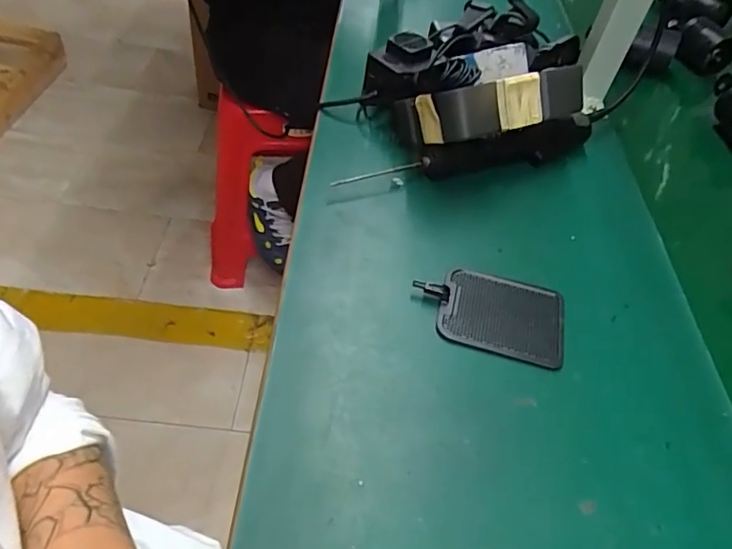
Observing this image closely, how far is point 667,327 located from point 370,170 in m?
0.294

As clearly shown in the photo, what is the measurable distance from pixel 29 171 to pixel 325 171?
1549mm

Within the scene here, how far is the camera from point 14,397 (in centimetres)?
30.9

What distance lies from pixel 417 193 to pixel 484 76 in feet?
0.410

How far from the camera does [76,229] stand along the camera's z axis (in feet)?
5.020

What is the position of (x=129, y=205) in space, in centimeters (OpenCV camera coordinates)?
(-68.7, -20.0, 157.9)

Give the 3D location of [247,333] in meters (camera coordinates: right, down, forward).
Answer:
(-0.286, 0.142, 1.314)

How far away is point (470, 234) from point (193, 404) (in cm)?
86.5

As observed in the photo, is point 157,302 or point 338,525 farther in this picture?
point 157,302

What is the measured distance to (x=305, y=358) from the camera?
39.9 centimetres

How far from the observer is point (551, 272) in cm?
48.4

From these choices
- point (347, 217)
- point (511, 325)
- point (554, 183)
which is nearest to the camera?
point (511, 325)

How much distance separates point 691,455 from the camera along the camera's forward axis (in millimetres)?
388

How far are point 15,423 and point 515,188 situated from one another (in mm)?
466

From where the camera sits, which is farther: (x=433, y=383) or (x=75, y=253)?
(x=75, y=253)

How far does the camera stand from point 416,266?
47.6 centimetres

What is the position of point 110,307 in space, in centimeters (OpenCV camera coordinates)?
(-62.5, 8.0, 132.9)

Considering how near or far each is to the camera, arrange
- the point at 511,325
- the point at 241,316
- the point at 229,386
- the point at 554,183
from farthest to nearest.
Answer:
1. the point at 241,316
2. the point at 229,386
3. the point at 554,183
4. the point at 511,325

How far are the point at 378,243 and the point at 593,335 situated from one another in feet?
0.630

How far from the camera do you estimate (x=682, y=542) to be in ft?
1.132

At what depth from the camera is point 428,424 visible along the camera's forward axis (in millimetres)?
380

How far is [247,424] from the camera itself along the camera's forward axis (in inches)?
45.26
